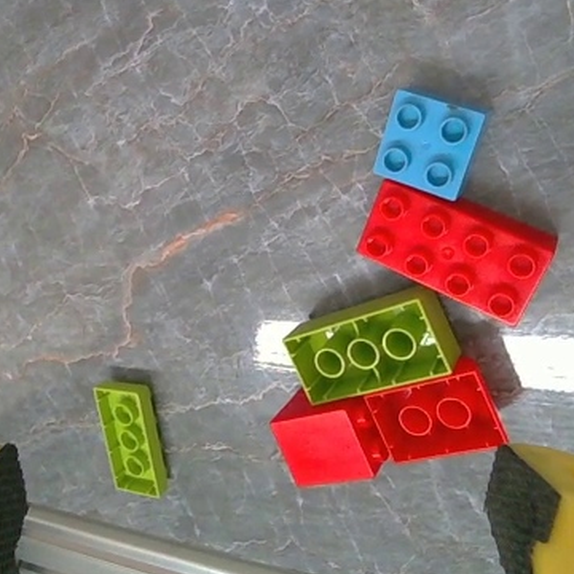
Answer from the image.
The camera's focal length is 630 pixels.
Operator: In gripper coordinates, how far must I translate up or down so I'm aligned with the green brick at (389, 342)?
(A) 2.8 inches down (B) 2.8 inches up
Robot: A
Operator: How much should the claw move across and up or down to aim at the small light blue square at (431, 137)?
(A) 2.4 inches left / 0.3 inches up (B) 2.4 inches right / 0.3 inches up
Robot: B
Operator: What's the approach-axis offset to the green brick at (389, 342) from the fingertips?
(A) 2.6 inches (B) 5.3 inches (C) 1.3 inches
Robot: B
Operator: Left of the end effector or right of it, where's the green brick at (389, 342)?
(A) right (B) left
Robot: A
